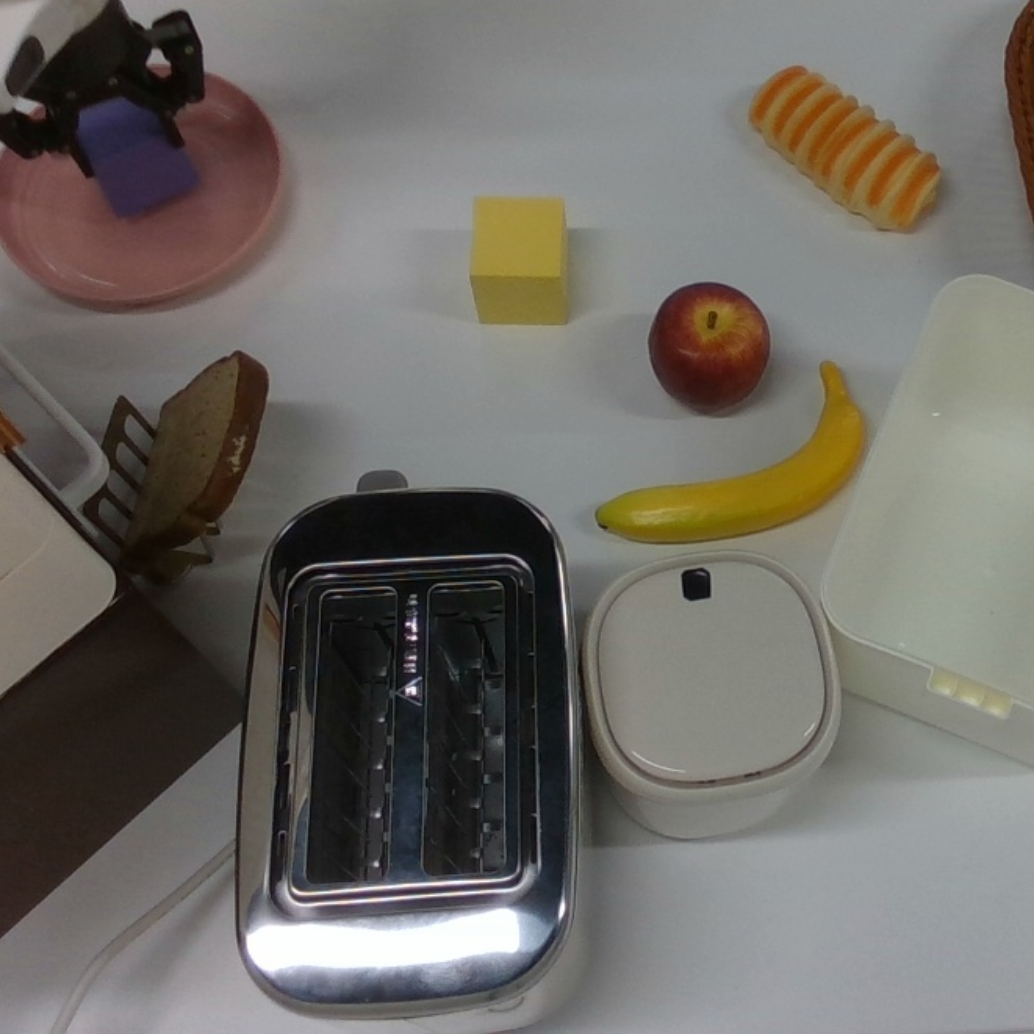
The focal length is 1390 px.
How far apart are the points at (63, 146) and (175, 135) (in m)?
0.07
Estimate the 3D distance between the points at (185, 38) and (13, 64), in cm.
14.6
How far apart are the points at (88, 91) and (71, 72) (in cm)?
6.1
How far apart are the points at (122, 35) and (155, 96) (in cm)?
7.4
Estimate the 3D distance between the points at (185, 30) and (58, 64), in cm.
9.4
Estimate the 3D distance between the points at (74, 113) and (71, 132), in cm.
1.8
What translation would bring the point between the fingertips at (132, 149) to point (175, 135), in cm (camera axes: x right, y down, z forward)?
3.3, -0.7, -0.9
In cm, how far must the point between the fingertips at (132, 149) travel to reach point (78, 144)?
4.2
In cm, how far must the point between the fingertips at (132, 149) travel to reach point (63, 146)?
5.9
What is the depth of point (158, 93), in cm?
88.6
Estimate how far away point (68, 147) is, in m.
0.89
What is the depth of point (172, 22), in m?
0.86
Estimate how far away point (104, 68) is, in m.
0.80
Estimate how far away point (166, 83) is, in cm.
89.6
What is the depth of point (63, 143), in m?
0.88
